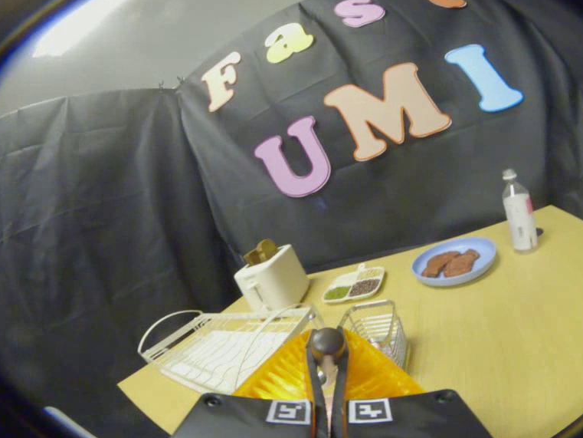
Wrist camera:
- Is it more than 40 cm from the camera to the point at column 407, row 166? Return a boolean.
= True
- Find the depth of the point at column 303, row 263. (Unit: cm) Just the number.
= 108.0
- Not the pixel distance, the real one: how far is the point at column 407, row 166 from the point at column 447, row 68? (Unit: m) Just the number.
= 0.446
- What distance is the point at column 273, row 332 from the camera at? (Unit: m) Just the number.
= 0.507
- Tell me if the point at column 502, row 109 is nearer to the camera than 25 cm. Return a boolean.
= False
